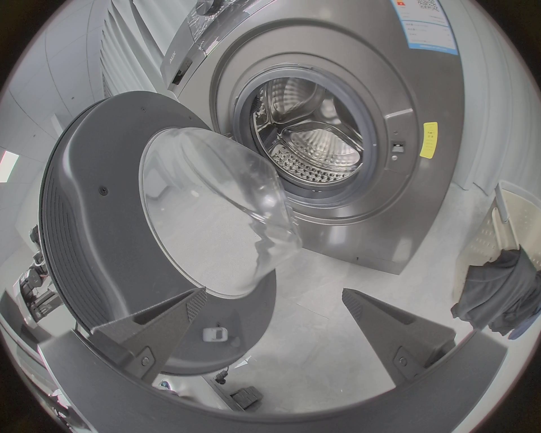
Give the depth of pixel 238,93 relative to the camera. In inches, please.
approx. 9.3in

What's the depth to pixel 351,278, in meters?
approx. 0.478m

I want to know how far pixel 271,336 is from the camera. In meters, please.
approx. 0.449m

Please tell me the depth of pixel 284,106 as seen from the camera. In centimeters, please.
approx. 49.0cm

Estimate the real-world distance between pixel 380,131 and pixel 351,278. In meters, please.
approx. 0.491m

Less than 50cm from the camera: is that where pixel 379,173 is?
yes

